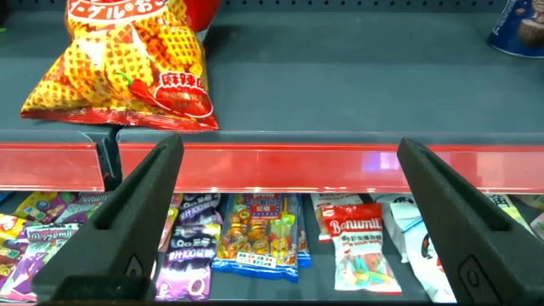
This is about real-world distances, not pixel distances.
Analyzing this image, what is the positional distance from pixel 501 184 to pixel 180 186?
24.8cm

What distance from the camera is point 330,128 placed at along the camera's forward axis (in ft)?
0.705

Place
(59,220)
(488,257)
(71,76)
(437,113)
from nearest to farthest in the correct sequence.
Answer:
1. (488,257)
2. (71,76)
3. (437,113)
4. (59,220)

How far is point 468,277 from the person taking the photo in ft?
0.259

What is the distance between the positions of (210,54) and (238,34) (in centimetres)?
6.3

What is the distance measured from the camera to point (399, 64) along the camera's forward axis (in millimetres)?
297

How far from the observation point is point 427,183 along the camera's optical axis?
10.0cm

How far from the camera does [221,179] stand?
0.212 meters

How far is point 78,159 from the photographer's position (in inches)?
8.35

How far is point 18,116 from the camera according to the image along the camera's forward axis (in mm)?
222

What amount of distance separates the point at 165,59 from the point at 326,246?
46.5cm

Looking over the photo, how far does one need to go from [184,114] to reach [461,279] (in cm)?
18.4

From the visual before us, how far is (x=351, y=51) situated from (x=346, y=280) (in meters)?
0.385

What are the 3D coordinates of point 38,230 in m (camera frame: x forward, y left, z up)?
(0.557, 0.470, -0.145)

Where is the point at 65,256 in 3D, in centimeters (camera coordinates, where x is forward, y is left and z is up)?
(6.6, 5.0, -2.3)

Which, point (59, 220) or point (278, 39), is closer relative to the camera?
point (278, 39)

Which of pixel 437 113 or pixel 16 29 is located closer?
pixel 437 113

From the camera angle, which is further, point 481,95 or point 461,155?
point 481,95

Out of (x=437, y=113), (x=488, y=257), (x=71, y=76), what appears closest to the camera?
(x=488, y=257)

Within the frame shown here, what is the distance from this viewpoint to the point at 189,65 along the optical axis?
0.205 metres

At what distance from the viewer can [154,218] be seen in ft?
0.304

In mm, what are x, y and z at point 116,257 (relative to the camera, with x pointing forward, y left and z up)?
(68, 38, -24)

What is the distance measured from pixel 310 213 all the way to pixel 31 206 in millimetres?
607
